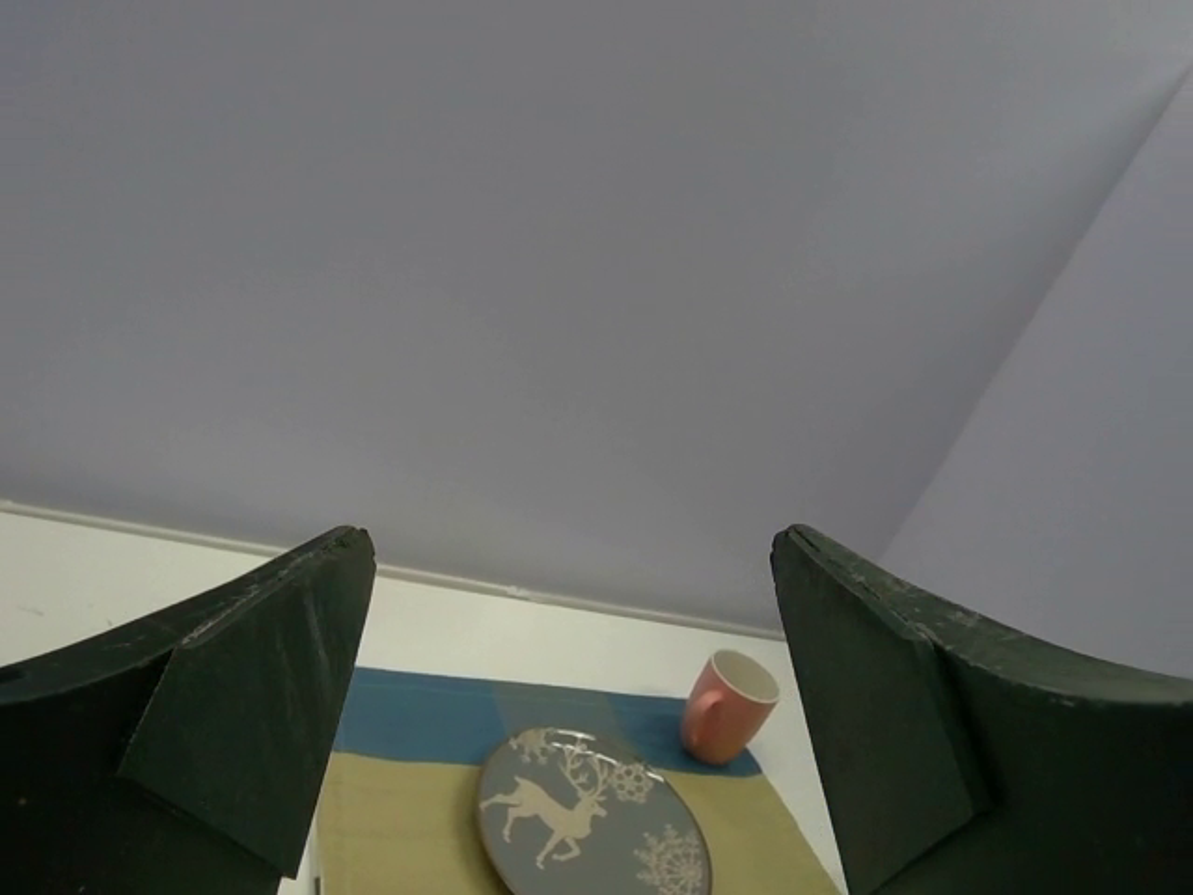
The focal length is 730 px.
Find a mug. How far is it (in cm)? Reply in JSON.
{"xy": [727, 705], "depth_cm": 72.7}
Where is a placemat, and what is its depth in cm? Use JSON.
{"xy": [401, 784], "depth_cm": 57.9}
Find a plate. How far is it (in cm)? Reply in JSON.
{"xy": [588, 821], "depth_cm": 61.9}
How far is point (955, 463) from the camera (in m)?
1.058
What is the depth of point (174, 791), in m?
0.082
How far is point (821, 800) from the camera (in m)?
0.789
